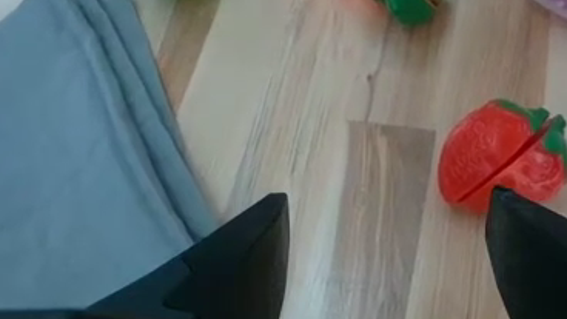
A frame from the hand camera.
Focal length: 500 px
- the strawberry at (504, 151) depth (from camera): 16.5 centimeters
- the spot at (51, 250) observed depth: 23.6 centimeters
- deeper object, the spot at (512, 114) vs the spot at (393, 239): the spot at (393, 239)
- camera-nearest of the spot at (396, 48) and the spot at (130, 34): the spot at (396, 48)
